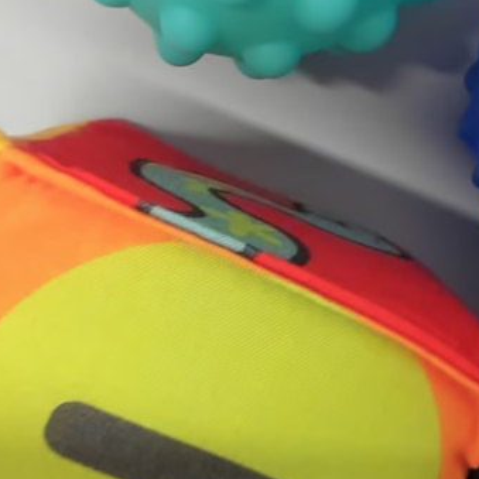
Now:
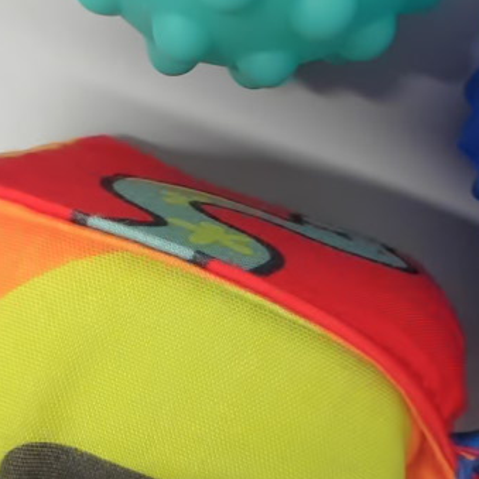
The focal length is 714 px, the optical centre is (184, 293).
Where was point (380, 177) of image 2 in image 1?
[381, 166]
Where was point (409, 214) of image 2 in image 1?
[408, 202]
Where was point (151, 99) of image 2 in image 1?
[156, 90]
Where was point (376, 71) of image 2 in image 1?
[377, 61]
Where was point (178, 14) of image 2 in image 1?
[185, 7]
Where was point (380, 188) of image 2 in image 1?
[381, 177]
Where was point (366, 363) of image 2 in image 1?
moved
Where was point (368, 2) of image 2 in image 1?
out of view
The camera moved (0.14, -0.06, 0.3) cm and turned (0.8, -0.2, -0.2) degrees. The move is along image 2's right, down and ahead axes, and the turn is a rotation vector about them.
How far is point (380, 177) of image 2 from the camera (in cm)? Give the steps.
Same point in image 1: (381, 166)
Lens distortion: small
With the camera's turn undone = (381, 166) rotated by (-0.8, 0.2, 0.2) degrees = (384, 177)
Shift in x = 384 - 380 = 4 px, too small to triangulate
Depth by eye ~ 15.2 cm
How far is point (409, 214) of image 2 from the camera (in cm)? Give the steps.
Same point in image 1: (408, 202)
Lens distortion: small
With the camera's turn undone = (408, 202) rotated by (-0.8, 0.2, 0.2) degrees = (411, 213)
Shift in x = 411 - 409 = 2 px, too small to triangulate
Depth by eye ~ 15.4 cm
